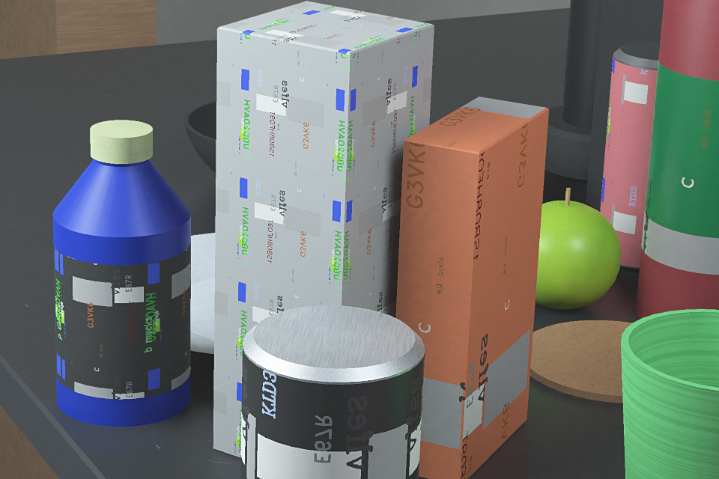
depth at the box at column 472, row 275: 0.853 m
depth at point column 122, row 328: 0.921 m
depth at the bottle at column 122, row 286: 0.913 m
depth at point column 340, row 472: 0.754 m
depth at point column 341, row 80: 0.818 m
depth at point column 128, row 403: 0.935 m
